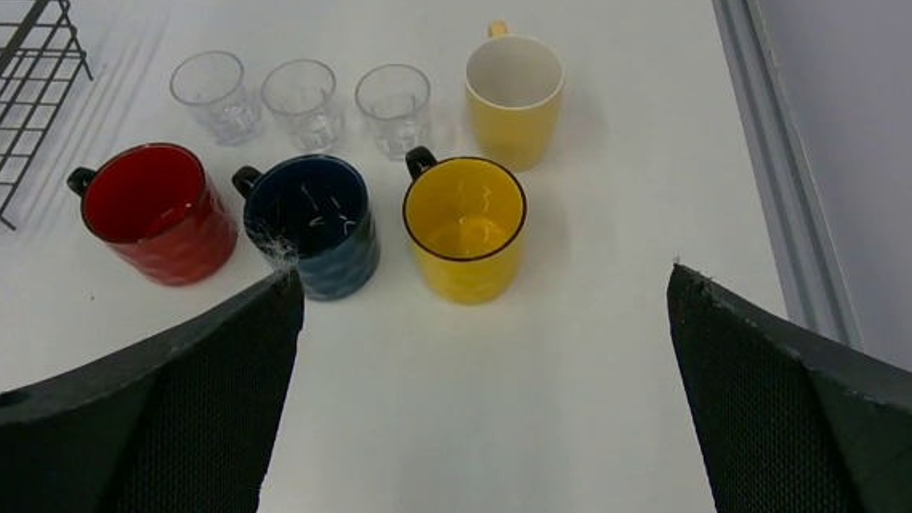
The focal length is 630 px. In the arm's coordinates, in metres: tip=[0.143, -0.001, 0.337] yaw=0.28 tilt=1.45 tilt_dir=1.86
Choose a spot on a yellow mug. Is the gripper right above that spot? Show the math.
Yellow mug: pixel (465, 206)
Where the gripper would land: (495, 484)
Gap right in the picture ≈ -0.022 m
Gap up in the picture ≈ 0.203 m
Picture right, in the arm's axes = (cos(yaw), sin(yaw)) = (cos(0.28), sin(0.28)) = (0.961, 0.276)
Picture up, in the arm's axes = (-sin(yaw), cos(yaw)) = (-0.276, 0.961)
Move = gap right × picture right + gap up × picture up = -0.022 × (0.961, 0.276) + 0.203 × (-0.276, 0.961) = (-0.077, 0.189) m
Target = tip + move = (0.143, -0.001) + (-0.077, 0.189) = (0.066, 0.188) m
Length of the move = √((-0.077)² + 0.189²) = 0.204 m
Lined up (within 0.02 m)? 0.204 ≥ 0.02, so no
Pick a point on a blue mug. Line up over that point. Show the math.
Blue mug: pixel (308, 218)
Where the gripper would land: (495, 484)
Gap right in the picture ≈ -0.147 m
Gap up in the picture ≈ 0.189 m
Picture right, in the arm's axes = (cos(yaw), sin(yaw)) = (cos(0.28), sin(0.28)) = (0.961, 0.276)
Picture up, in the arm's axes = (-sin(yaw), cos(yaw)) = (-0.276, 0.961)
Move = gap right × picture right + gap up × picture up = -0.147 × (0.961, 0.276) + 0.189 × (-0.276, 0.961) = (-0.193, 0.141) m
Target = tip + move = (0.143, -0.001) + (-0.193, 0.141) = (-0.050, 0.140) m
Length of the move = √((-0.193)² + 0.141²) = 0.239 m
Lined up already (within 0.02 m)? 0.239 ≥ 0.02, so no
